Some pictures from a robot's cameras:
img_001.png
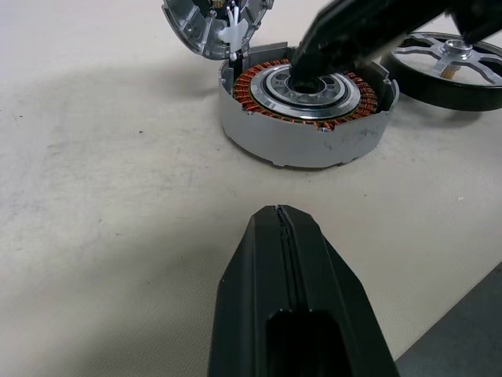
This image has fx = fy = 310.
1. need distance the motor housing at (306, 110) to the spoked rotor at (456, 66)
~11.2cm
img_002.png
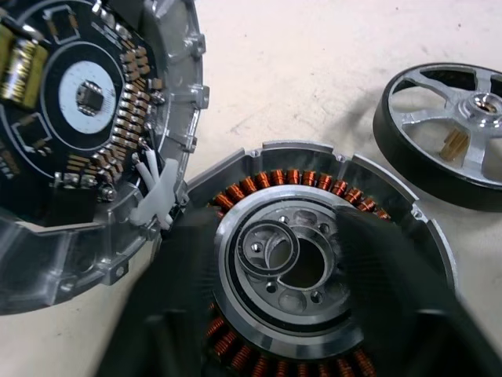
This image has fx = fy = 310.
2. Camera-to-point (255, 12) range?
~25.9cm
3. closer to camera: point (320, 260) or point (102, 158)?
Point (102, 158)
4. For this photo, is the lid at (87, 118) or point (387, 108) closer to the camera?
The lid at (87, 118)
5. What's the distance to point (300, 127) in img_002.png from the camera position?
~17.7cm
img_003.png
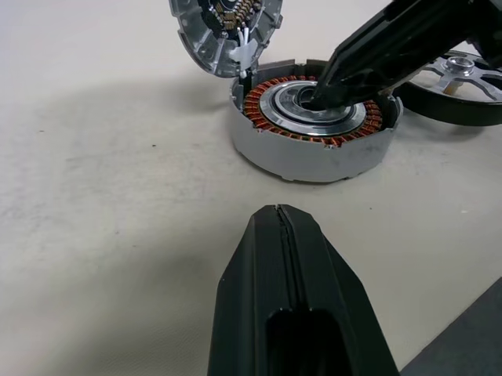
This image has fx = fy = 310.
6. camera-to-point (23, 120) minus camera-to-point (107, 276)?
~7.6cm
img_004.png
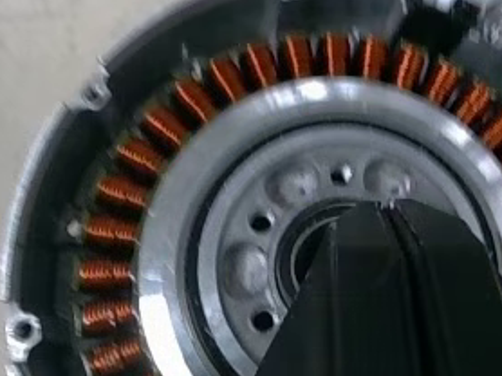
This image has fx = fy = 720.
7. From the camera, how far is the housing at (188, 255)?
~10.8cm
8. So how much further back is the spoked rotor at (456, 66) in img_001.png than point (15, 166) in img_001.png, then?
~3.4cm
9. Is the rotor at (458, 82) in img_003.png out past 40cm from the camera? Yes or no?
No
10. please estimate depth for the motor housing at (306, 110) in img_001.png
~15.4cm
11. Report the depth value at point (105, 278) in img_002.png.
~8.3cm
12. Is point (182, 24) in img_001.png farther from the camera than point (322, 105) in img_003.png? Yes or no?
No
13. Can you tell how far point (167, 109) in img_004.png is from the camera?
~11.5cm
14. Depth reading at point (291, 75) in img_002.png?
~20.6cm
